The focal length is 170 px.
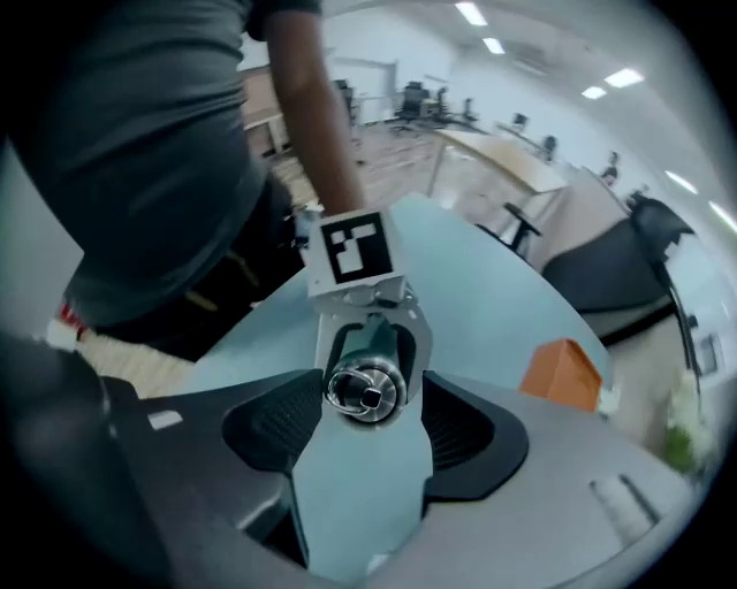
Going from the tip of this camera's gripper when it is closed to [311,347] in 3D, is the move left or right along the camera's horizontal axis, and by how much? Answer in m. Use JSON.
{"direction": "left", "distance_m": 0.083}

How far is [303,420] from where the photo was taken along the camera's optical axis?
2.79 inches

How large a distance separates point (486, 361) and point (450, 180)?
2.367 meters

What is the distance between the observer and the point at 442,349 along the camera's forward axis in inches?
10.13

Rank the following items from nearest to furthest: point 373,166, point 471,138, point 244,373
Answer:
point 244,373, point 471,138, point 373,166

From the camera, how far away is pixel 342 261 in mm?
134

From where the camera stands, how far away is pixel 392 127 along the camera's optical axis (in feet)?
9.144

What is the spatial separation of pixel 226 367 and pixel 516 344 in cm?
51.1

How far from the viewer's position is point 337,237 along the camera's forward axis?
129mm

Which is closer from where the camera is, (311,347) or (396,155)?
(311,347)

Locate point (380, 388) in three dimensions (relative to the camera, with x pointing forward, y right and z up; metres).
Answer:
(0.106, 0.006, -0.068)

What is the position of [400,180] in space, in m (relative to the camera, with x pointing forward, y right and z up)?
(1.740, 0.315, 1.200)

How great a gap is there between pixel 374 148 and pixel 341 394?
2933 millimetres

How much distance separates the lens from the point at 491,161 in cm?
74.8

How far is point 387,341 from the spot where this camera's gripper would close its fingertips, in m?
0.153

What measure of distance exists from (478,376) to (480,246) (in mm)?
287

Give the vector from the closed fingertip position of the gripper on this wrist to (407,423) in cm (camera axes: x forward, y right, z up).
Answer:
(9.8, 5.7, -14.1)

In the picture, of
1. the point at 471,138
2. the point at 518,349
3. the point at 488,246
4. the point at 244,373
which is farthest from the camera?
the point at 471,138

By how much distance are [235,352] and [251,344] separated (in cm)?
3.4

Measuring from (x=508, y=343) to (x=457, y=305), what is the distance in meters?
0.124

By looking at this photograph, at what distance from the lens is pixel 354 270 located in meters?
0.136

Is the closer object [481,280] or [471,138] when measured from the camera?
[481,280]

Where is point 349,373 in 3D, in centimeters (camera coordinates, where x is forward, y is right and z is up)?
(10.5, -1.5, -5.6)

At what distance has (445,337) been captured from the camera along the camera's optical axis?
0.874 ft

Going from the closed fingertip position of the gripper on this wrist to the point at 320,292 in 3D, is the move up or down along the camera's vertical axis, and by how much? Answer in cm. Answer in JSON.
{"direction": "up", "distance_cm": 4.8}

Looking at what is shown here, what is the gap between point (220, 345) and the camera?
0.745ft
